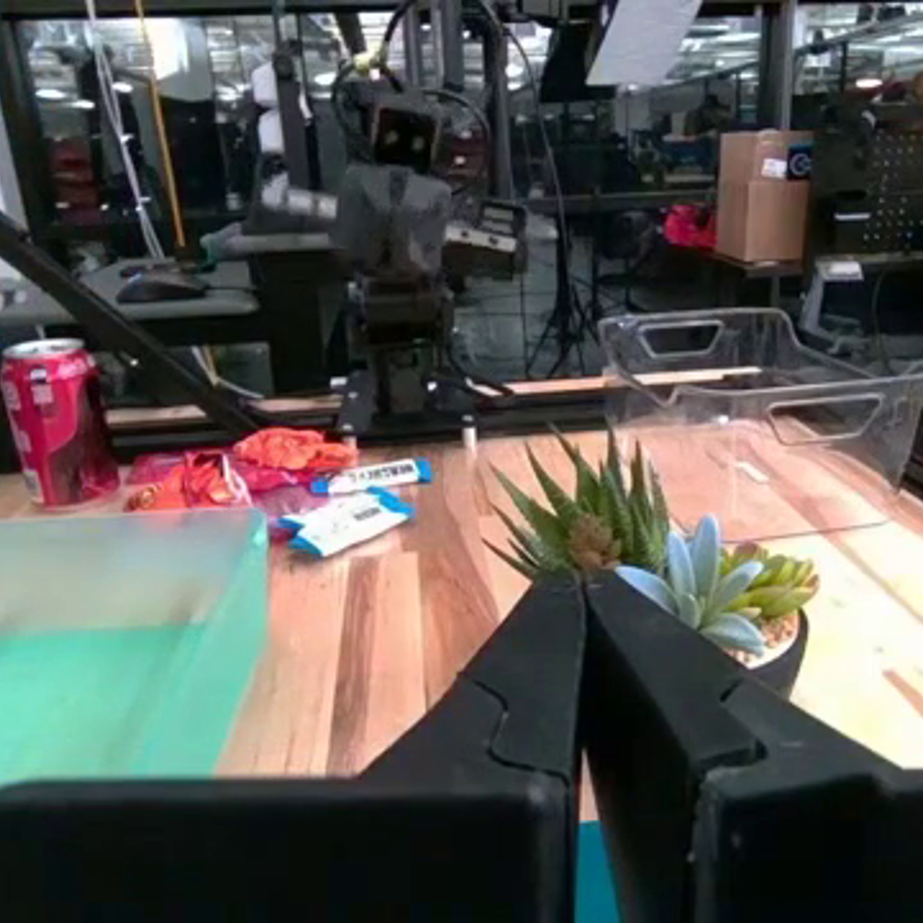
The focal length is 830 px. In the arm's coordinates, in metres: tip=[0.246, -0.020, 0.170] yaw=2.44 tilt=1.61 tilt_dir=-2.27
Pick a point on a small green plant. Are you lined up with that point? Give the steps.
Small green plant: at (598, 529)
Going straight down, the gripper lands: below the image
Error right in the image ≈ 0.022 m
Error up in the image ≈ 0.212 m
Image right, in the arm's axes = (cos(yaw), sin(yaw)) = (cos(2.44), sin(2.44)) = (-0.764, 0.645)
Image up, in the arm's axes = (-sin(yaw), cos(yaw)) = (-0.645, -0.764)
Move = error right · image right + error up · image up = 0.022 · (-0.764, 0.645) + 0.212 · (-0.645, -0.764) = (-0.154, -0.148) m
Goal = tip + move = (0.246, -0.020) + (-0.154, -0.148) = (0.092, -0.168) m
Distance to move = √((-0.154)² + (-0.148)²) = 0.214 m
Lined up (within 0.02 m)? 0.214 ≥ 0.02, so no
